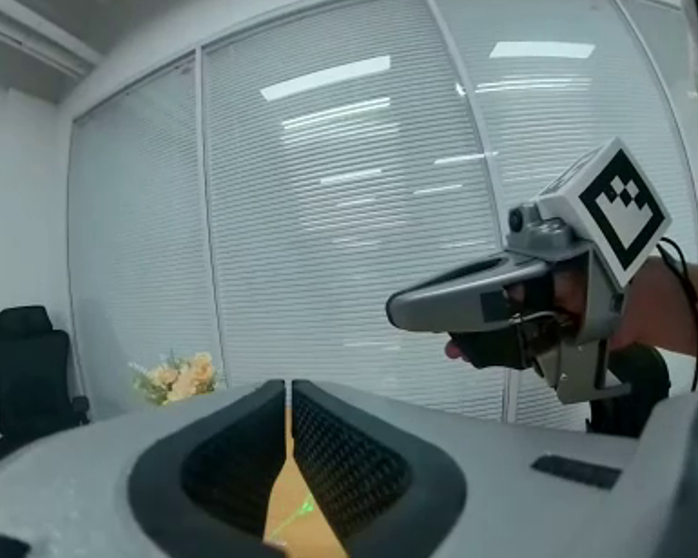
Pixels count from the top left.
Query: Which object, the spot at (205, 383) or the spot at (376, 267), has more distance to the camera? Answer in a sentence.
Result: The farther one is the spot at (376, 267).
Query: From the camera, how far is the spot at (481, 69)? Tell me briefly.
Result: 86.7 cm from the camera.
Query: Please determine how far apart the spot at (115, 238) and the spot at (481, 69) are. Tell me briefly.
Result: Somewhere around 183.4 cm.
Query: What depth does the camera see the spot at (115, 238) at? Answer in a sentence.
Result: The spot at (115, 238) sits about 106.0 cm away.
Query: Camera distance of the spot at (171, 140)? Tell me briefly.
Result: 99.5 cm.
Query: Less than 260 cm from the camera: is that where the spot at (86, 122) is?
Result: yes
